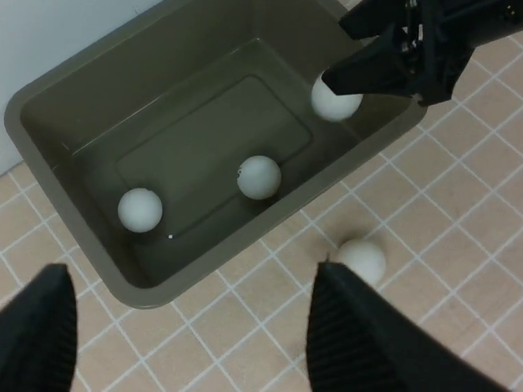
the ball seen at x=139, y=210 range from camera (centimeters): 54
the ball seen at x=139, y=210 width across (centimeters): 4
